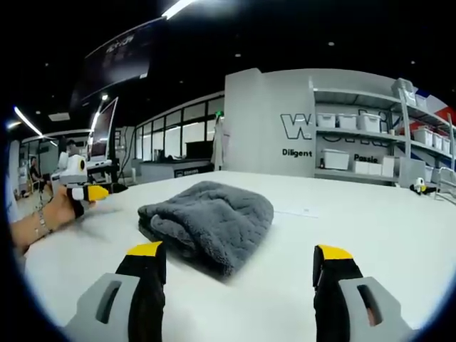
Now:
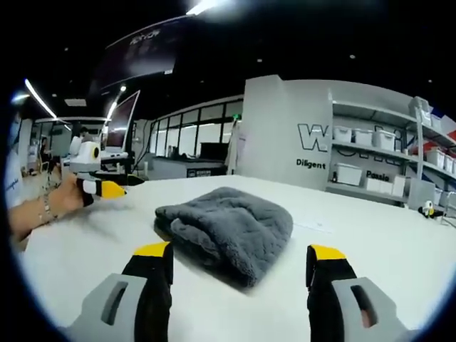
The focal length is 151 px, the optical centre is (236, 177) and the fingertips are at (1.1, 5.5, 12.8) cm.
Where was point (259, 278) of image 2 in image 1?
[237, 267]
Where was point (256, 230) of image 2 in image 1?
[232, 219]
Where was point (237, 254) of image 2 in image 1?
[210, 243]
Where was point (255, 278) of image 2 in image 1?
[231, 267]
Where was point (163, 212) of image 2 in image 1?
[144, 211]
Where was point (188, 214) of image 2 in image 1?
[165, 210]
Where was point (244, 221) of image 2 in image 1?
[221, 212]
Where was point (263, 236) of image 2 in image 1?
[240, 224]
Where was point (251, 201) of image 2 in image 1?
[228, 191]
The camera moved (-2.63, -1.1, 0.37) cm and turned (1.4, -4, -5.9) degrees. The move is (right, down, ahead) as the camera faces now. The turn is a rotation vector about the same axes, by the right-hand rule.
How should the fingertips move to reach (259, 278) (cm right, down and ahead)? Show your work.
In image 1: (237, 267)
Lens distortion: too large to triangulate
Depth by eye ≈ 14.6 cm
Right of the camera ≈ 2.7 cm
Down from the camera ≈ 11.8 cm
Offset = (right, down, depth) - fingertips = (2.7, 11.8, 14.6) - (1.1, 5.5, 12.8) = (1.6, 6.3, 1.8) cm
Would the fingertips close on that exact spot? no
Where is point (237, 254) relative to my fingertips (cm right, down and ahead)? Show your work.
In image 1: (210, 243)
Lens distortion: too large to triangulate
Depth by eye ≈ 15.3 cm
Right of the camera ≈ 0.2 cm
Down from the camera ≈ 8.6 cm
Offset = (right, down, depth) - fingertips = (0.2, 8.6, 15.3) - (1.1, 5.5, 12.8) = (-0.9, 3.1, 2.5) cm
Would the fingertips close on that exact spot? no
